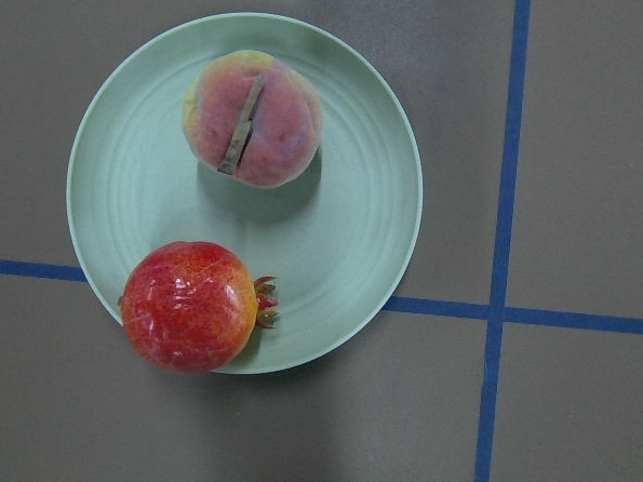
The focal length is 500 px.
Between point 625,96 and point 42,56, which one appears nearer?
point 625,96

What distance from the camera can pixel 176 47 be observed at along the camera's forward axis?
1.067 feet

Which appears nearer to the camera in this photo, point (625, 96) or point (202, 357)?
point (202, 357)

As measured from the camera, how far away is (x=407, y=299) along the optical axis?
0.340m

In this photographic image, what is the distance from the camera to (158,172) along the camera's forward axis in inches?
13.53

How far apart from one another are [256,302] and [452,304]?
0.133m

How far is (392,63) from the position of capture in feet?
1.117

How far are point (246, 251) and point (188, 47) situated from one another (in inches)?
5.56

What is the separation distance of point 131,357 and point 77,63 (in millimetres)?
214

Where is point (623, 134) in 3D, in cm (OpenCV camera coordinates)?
(20.0, -7.1, 33.2)

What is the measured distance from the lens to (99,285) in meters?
0.324

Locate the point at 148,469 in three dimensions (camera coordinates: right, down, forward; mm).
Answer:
(-122, 161, 350)

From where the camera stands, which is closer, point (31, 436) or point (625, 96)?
point (625, 96)

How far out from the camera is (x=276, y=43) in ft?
1.078

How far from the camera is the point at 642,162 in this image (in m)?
0.332

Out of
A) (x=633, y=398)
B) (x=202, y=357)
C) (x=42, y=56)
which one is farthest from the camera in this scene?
(x=42, y=56)

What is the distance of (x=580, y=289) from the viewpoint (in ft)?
1.095

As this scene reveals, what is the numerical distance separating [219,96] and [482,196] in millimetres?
183

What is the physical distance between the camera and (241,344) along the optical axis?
290 millimetres

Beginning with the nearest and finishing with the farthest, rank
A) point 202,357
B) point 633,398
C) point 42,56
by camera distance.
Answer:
point 202,357
point 633,398
point 42,56

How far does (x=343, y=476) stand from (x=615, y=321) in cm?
21.0

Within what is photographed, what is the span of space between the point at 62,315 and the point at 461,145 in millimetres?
305

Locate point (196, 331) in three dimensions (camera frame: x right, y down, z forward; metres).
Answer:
(-0.068, 0.049, 0.270)
